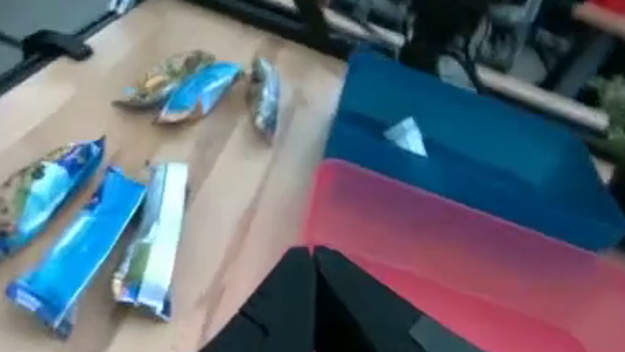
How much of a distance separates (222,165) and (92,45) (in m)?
0.208

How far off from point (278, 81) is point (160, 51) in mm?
131

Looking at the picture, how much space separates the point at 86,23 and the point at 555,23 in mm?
2050

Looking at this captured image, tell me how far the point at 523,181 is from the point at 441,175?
8.44 inches

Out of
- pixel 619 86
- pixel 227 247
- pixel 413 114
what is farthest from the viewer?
pixel 413 114

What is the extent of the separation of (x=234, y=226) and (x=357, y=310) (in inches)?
12.45

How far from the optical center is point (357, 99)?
57.5 cm

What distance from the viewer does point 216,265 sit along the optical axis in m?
0.351

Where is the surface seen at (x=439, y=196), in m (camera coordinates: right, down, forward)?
(0.089, 0.015, 0.388)

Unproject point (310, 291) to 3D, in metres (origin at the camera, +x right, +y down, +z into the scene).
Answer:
(-0.001, 0.018, 0.083)

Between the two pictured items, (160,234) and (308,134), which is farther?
(308,134)

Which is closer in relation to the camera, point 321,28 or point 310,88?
point 310,88

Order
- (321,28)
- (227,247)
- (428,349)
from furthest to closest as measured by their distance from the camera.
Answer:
(321,28) > (227,247) > (428,349)

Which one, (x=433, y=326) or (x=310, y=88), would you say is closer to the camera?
(x=433, y=326)

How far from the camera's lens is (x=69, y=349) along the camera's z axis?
0.269m

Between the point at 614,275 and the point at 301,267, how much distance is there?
1.224 feet

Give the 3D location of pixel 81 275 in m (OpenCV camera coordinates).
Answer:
(-0.126, 0.054, 0.280)

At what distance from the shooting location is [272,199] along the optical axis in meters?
0.426

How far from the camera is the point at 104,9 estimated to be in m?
0.588

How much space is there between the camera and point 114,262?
1.049ft

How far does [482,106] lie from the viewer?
1.871 feet

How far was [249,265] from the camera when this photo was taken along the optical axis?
36.2 cm

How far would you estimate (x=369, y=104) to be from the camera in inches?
22.72
